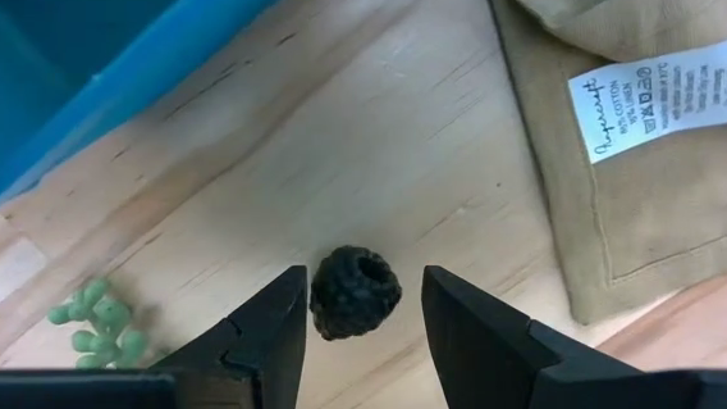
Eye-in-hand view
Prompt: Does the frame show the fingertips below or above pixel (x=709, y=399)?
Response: Above

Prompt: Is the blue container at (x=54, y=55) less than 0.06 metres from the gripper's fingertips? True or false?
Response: False

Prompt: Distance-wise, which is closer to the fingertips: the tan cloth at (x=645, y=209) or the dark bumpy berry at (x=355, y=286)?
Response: The dark bumpy berry

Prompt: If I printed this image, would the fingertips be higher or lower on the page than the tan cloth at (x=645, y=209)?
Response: Lower

